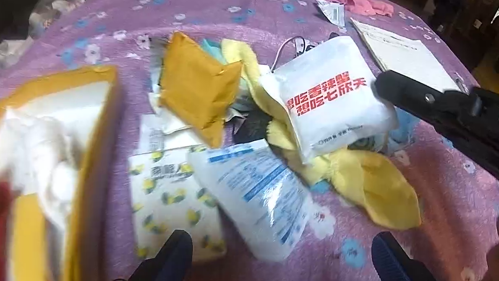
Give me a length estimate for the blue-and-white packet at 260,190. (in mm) 79
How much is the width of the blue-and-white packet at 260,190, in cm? 4.7
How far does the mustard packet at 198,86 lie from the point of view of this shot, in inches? 6.6
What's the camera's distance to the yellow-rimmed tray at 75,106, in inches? 7.7
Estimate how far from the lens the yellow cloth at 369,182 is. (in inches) 7.7
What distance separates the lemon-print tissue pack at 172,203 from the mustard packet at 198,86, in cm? 8.1
